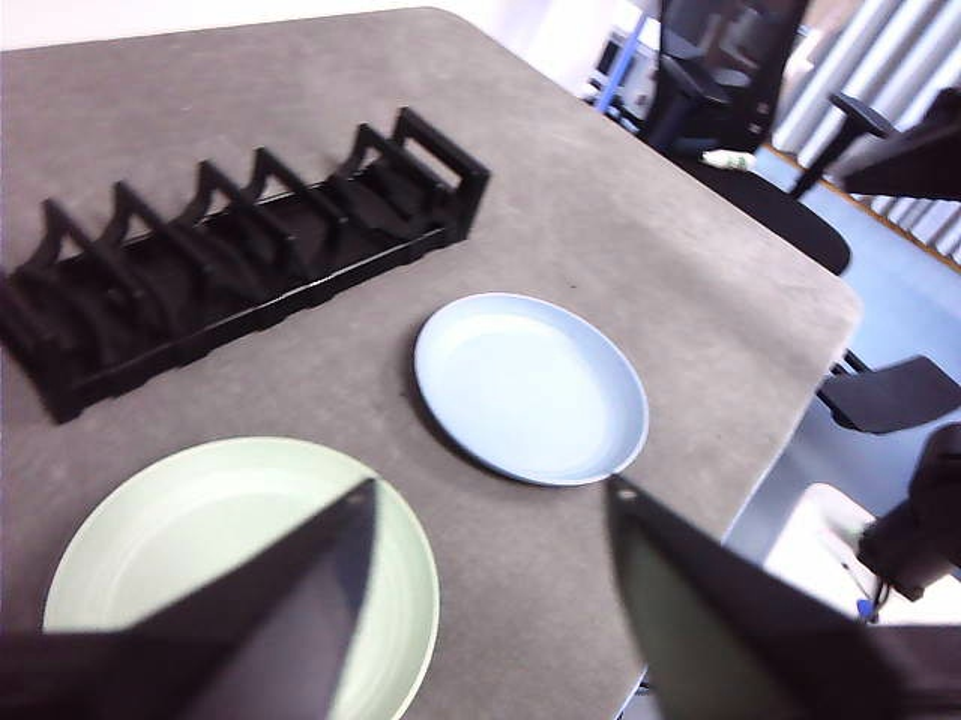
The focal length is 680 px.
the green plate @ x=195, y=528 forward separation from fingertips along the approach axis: 232 mm.
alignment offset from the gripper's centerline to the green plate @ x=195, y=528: Left 176 mm, then down 165 mm.
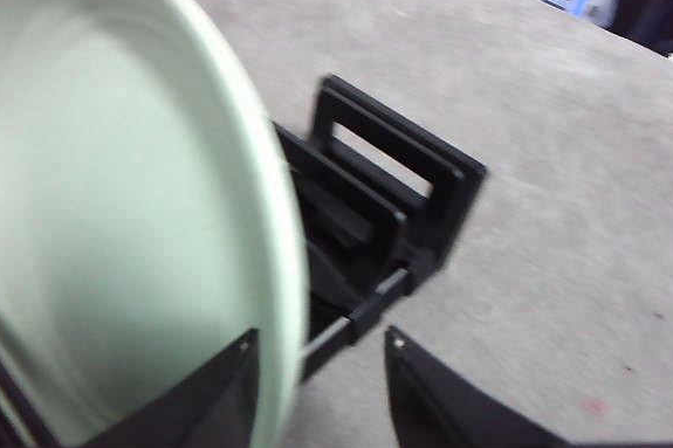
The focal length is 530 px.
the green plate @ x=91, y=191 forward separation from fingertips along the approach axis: 69 mm.
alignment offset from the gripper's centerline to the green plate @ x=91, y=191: Left 82 mm, then up 21 mm.
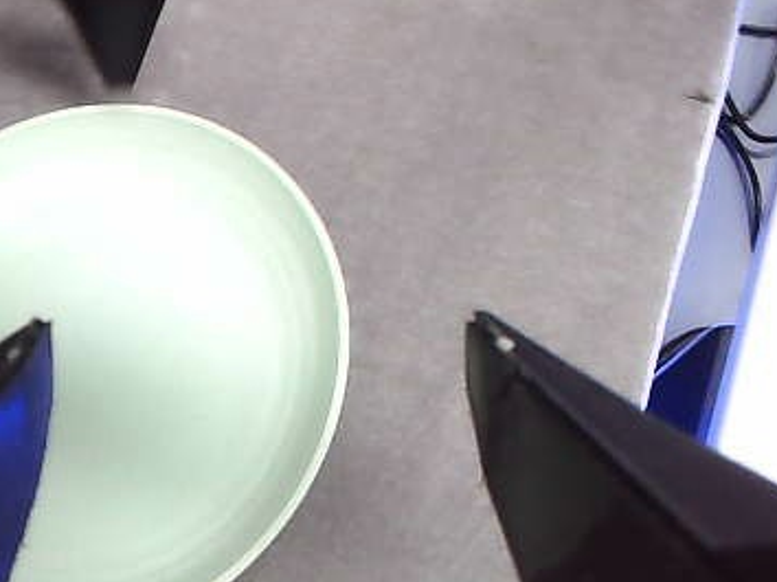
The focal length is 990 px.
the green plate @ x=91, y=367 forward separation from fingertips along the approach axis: 223 mm.
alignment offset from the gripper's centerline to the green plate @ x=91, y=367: Left 67 mm, then down 147 mm.
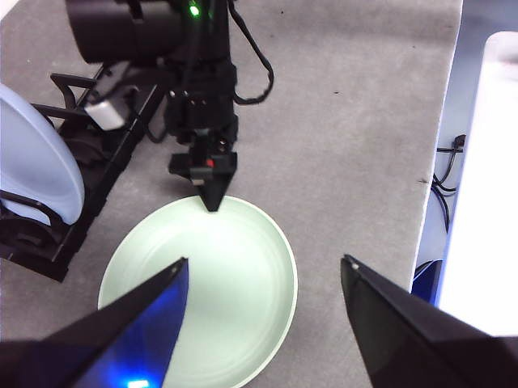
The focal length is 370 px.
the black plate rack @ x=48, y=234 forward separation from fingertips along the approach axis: 267 mm.
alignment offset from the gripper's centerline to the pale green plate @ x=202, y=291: Left 66 mm, then down 159 mm.
